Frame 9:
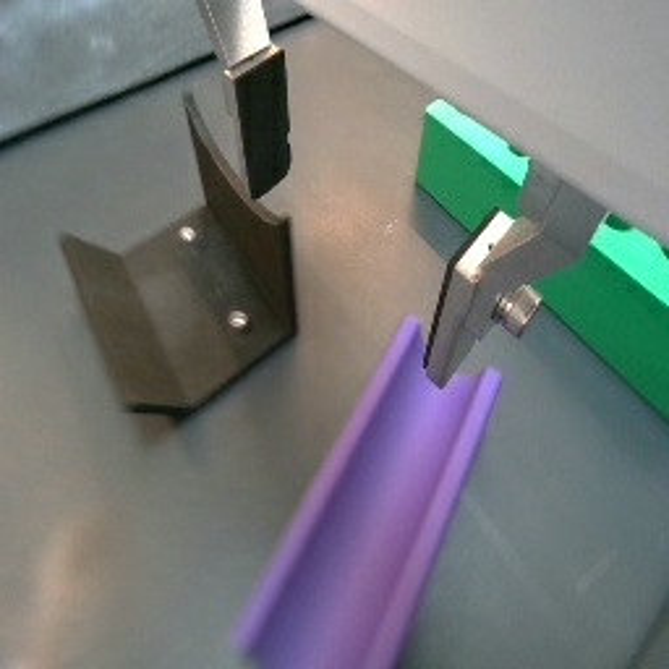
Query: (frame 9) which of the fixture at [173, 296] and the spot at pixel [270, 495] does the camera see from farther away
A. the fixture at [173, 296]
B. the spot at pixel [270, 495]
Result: A
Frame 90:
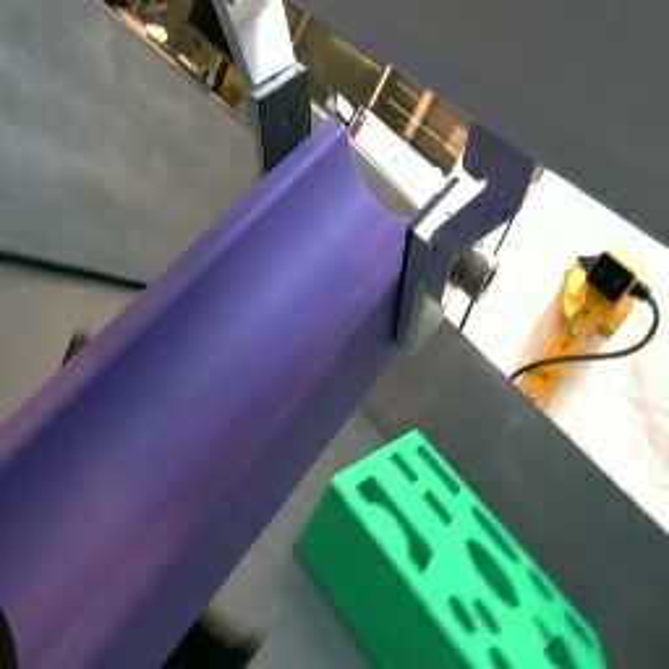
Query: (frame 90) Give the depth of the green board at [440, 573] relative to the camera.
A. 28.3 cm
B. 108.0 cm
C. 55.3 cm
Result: A
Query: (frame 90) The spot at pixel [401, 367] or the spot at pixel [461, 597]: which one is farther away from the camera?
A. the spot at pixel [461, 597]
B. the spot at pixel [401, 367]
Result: B
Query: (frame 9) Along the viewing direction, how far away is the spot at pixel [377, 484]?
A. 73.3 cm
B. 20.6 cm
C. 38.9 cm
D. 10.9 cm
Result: B
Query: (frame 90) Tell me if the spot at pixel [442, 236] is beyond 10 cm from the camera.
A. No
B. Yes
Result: B
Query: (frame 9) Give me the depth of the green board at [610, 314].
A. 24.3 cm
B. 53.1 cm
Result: A
